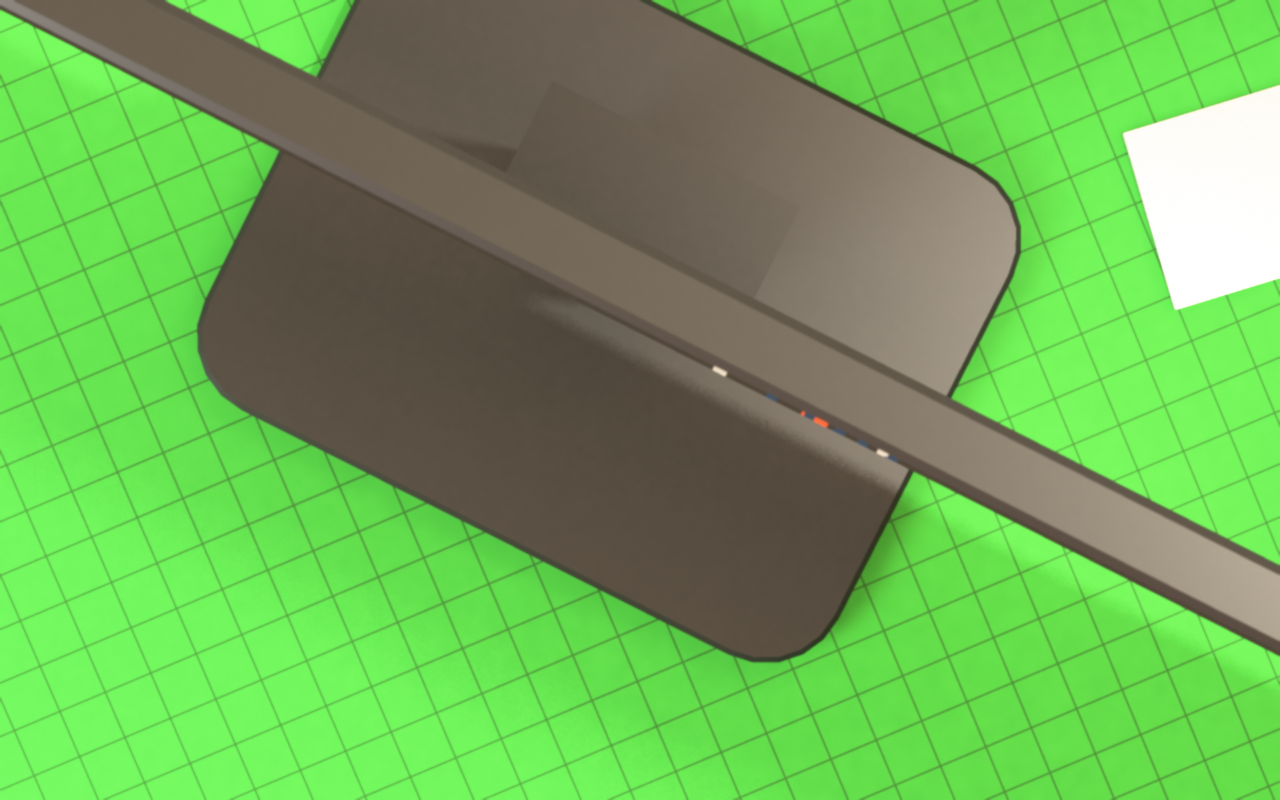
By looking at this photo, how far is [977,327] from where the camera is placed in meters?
0.754

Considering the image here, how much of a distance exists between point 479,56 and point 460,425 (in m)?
0.114

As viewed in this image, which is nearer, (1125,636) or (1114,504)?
(1114,504)

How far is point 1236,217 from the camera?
76.1cm

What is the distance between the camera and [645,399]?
753mm

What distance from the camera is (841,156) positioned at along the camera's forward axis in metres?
0.751

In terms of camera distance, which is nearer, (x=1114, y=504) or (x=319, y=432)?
(x=1114, y=504)

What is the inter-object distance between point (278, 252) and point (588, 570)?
13.7 centimetres

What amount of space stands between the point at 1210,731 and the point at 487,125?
0.296 meters

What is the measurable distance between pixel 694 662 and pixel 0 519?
8.74 inches

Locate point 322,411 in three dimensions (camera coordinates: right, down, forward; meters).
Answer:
(-0.098, 0.004, 0.753)

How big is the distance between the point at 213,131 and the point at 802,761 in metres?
0.270

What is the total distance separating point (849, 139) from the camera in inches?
29.56

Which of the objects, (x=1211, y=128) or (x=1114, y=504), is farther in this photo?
(x=1211, y=128)

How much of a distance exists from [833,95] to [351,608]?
0.219 m

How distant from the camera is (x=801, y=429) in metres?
0.754

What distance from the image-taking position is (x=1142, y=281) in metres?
0.764

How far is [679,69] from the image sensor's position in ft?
2.459

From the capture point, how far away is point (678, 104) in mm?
750

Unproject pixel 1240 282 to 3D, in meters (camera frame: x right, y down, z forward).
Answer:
(0.188, -0.037, 0.762)

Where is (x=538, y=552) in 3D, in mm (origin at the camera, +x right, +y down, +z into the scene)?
(-31, 47, 755)
